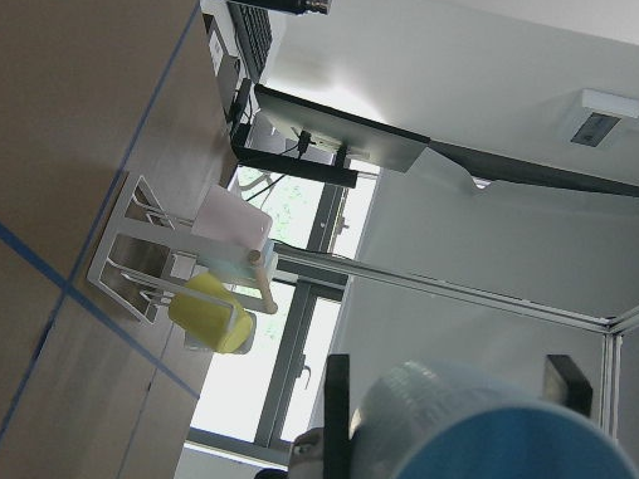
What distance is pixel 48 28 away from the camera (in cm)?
45.8

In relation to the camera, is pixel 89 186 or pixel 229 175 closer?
pixel 89 186

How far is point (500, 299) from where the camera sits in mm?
1407

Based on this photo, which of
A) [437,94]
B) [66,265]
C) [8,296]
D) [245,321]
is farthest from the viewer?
[437,94]

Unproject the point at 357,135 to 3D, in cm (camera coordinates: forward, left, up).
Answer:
(108.0, -7.1, 19.4)

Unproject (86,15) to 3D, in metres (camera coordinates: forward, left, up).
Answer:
(0.504, 0.201, 0.193)

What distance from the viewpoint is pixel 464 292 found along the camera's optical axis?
142.7cm

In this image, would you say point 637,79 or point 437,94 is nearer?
point 637,79

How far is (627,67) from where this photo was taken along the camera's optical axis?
227.5cm

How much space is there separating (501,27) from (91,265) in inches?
80.90

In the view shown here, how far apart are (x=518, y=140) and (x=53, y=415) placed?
2.686 metres

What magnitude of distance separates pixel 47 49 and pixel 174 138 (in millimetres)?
325

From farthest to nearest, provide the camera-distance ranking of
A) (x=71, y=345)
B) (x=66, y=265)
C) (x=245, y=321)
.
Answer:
1. (x=245, y=321)
2. (x=71, y=345)
3. (x=66, y=265)

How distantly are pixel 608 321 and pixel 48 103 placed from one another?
1321mm

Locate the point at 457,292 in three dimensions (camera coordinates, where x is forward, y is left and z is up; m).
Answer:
(1.432, -0.338, -0.130)

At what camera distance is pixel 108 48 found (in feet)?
1.825

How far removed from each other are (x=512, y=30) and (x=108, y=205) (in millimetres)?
2039

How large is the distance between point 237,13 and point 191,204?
0.498 meters

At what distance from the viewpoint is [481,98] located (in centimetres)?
267.1

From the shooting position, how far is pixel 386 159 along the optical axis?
4.102ft

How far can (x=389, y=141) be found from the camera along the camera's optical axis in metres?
1.048

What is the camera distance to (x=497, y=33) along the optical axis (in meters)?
2.275

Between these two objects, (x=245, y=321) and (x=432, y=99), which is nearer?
(x=245, y=321)
